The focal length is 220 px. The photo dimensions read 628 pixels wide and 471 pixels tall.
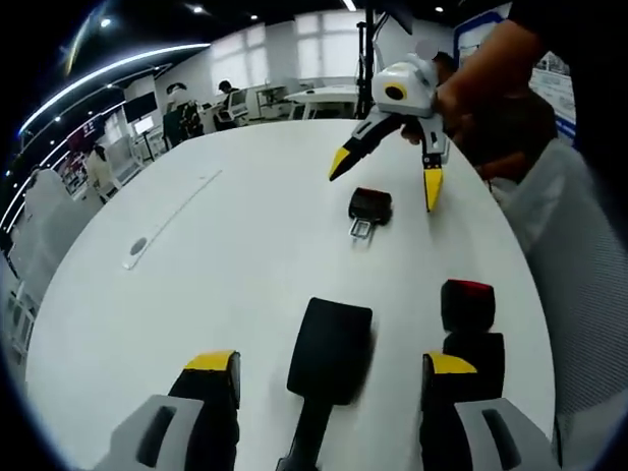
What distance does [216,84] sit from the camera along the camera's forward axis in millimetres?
3625

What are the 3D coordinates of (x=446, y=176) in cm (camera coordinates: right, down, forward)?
(24.9, -11.8, 34.6)

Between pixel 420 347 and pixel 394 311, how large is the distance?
41mm

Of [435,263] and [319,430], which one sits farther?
[435,263]

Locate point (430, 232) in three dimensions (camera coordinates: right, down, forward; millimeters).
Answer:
(143, -6, 240)

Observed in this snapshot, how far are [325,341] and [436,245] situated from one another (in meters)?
0.174

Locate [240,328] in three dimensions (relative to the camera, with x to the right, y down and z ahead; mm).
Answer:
(-67, 82, 174)

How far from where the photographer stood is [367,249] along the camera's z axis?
0.751 feet

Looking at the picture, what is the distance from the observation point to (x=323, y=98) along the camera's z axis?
169.6cm

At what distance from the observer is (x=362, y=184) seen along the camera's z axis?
1.089 ft

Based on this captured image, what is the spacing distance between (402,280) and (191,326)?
215 mm

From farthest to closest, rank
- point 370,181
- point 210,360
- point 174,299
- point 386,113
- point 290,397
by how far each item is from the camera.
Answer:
point 370,181
point 386,113
point 174,299
point 290,397
point 210,360

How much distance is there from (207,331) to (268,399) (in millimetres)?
87

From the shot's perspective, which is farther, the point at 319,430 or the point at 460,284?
the point at 460,284

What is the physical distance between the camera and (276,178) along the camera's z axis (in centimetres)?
37.5

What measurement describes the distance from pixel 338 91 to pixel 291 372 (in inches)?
91.28

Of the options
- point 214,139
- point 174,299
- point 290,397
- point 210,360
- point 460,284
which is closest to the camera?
point 210,360

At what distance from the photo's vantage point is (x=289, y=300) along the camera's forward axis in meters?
0.192

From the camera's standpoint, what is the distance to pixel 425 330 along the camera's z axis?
15.4 centimetres

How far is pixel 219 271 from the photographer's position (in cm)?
22.6

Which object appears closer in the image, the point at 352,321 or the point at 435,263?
the point at 352,321

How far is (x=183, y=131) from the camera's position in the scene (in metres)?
2.305

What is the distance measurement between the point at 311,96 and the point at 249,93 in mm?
2608
